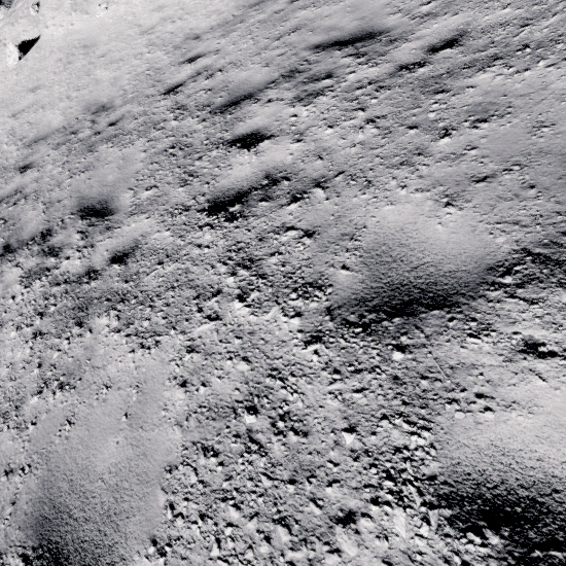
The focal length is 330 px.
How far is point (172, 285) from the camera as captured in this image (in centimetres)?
311

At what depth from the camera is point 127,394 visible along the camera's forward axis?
257 centimetres

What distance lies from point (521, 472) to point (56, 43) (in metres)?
15.0

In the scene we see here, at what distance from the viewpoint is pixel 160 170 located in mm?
4555

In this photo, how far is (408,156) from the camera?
2680 millimetres

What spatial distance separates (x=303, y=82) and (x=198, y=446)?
4.25m

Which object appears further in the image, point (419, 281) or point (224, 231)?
point (224, 231)

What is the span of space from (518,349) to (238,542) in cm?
170

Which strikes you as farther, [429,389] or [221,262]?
[221,262]

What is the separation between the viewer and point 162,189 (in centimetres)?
423

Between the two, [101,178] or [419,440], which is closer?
[419,440]

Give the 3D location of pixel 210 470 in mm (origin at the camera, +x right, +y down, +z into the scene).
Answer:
(-423, 1104, 1945)

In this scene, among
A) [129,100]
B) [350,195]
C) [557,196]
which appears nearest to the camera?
[557,196]

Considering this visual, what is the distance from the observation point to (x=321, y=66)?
167 inches

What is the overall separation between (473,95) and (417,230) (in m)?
1.52

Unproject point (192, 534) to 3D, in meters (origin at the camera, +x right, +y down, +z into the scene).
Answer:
(-0.48, 1.36, 1.79)

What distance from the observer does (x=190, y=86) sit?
5.87 meters

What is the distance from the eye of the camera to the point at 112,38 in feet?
30.6

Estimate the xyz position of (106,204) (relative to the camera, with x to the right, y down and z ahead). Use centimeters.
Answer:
(-243, -109, 461)

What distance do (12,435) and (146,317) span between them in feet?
4.76

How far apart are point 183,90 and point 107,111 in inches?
86.8

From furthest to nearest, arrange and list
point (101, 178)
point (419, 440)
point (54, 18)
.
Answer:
point (54, 18), point (101, 178), point (419, 440)

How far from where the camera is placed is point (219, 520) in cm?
177
